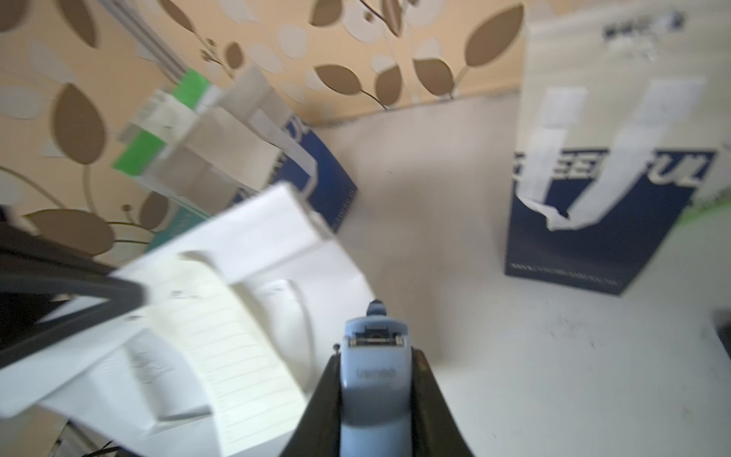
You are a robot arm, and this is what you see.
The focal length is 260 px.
- For pixel (401, 435) and pixel (532, 41), which is farther from the camera?
- Pixel (532, 41).
- Relative to the camera, is pixel (337, 299) nearer than the light-blue stapler at (374, 368)? (yes/no)
- No.
- What is the direct line distance between pixel (94, 223) and the light-blue stapler at (374, 368)? Measure in cm.
- 79.0 centimetres.
- distance camera pixel (82, 192)
Measure in cm.
- 55.0 centimetres.
- Need depth of pixel (176, 411) from the camera. Measure in cm.
- 21.1 centimetres.
- How far does the camera sit from pixel (94, 223)? Measure in cm.
- 56.7 centimetres.
- the depth at pixel (620, 48)? Measure in cm.
- 15.2 centimetres.
